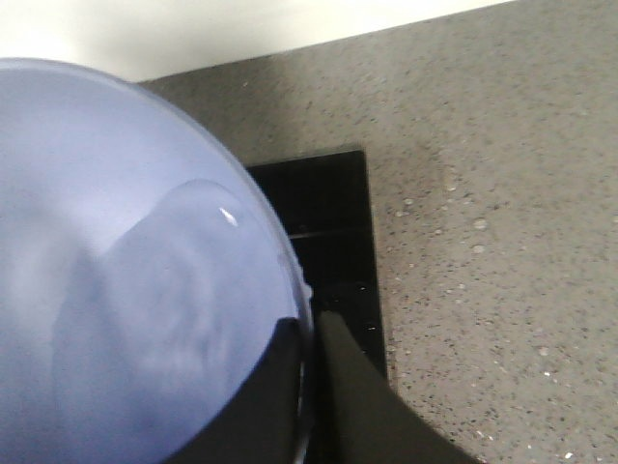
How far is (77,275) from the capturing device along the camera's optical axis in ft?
0.65

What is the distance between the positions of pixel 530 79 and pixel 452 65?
6.1 centimetres

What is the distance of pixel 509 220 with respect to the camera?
1.137ft

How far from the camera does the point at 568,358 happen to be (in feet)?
1.04

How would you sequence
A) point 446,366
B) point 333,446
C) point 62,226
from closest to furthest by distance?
point 333,446 < point 62,226 < point 446,366

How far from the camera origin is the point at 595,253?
32.7cm

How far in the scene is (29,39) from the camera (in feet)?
1.29

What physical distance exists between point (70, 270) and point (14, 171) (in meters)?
0.04

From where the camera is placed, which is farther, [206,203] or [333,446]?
[206,203]

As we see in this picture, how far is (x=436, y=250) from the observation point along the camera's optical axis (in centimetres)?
35.5

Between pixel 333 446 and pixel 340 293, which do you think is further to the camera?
pixel 340 293

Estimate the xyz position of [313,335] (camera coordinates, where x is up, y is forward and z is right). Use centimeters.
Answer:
(-2.5, 10.4, 0.0)

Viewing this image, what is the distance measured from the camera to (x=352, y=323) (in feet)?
1.16

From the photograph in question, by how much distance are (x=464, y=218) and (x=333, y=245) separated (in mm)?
101

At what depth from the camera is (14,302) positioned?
195mm

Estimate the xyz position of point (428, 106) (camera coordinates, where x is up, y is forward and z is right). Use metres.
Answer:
(0.093, 0.384, 0.094)

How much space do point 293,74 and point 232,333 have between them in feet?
1.04

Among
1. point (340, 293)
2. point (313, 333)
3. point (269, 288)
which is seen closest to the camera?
point (313, 333)

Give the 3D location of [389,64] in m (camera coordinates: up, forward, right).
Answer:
(0.134, 0.403, 0.065)

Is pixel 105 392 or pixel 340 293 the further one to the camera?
pixel 340 293

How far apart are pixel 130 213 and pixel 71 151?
3.1cm

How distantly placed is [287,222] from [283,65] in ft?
0.49

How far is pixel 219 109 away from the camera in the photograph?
437mm
